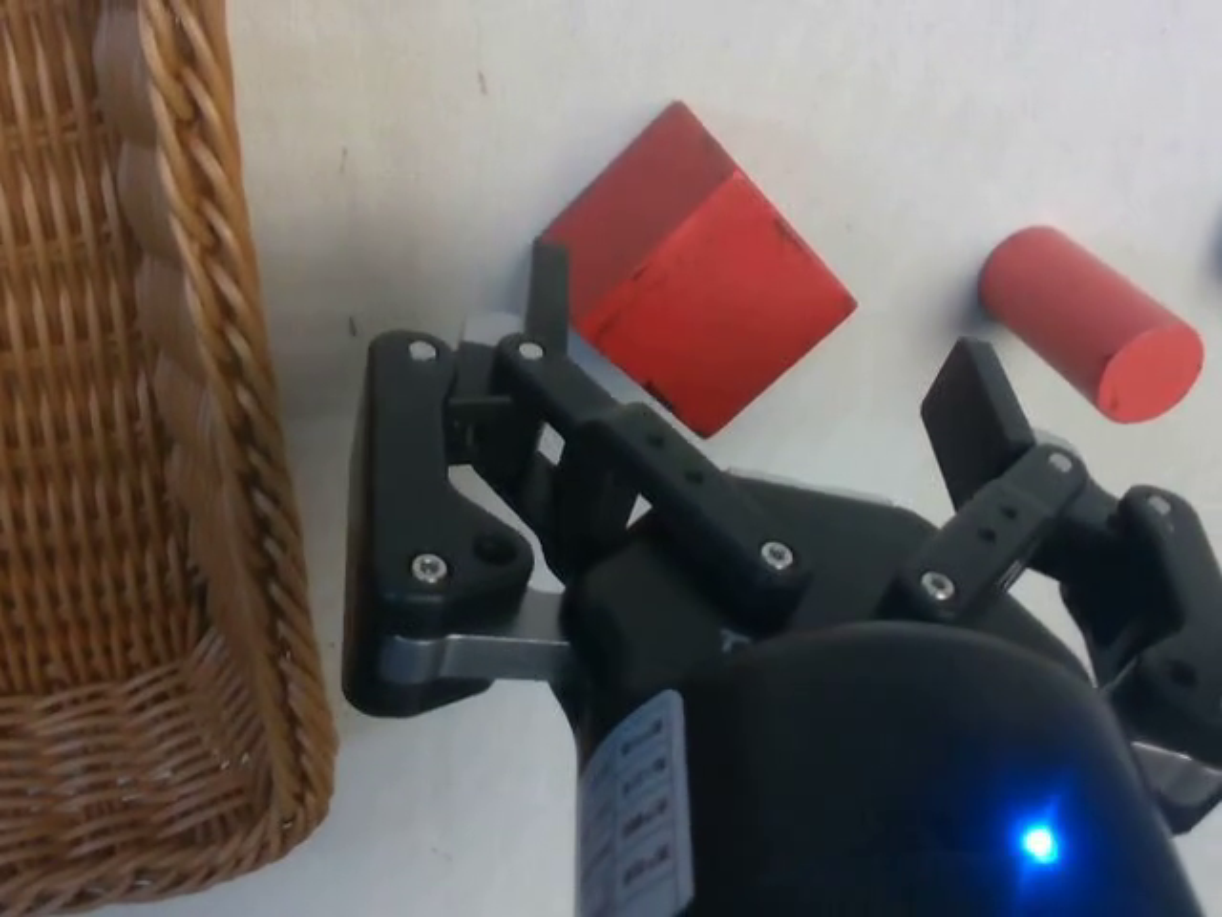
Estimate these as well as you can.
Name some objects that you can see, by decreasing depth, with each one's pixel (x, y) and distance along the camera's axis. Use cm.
1. brown wicker basket: [167, 725]; 31.6 cm
2. red cylinder: [1133, 358]; 28.3 cm
3. red cube: [682, 272]; 25.3 cm

